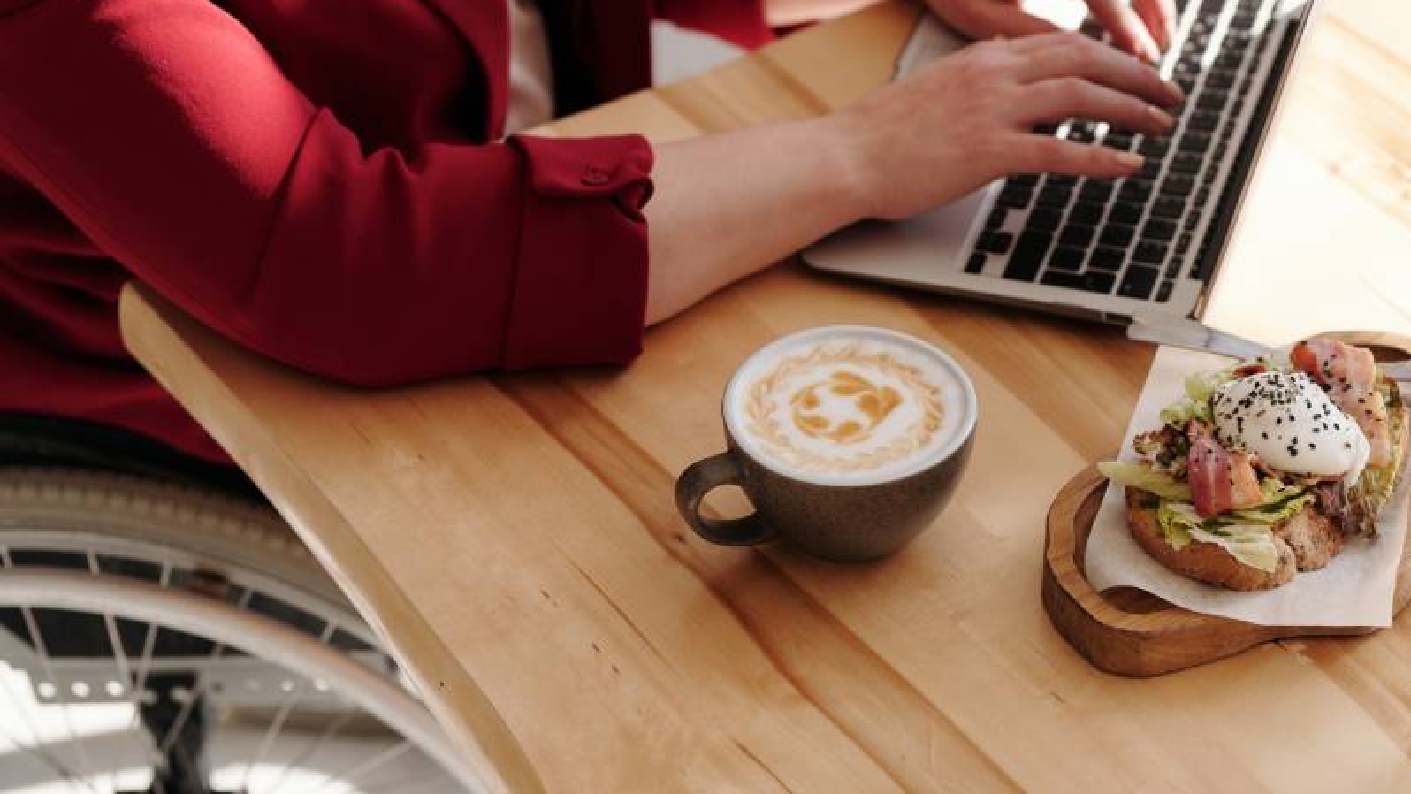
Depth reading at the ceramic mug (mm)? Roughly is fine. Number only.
1109
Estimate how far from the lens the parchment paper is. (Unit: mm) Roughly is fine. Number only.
1082
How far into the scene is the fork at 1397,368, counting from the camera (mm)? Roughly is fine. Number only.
1168
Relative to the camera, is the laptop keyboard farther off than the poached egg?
yes
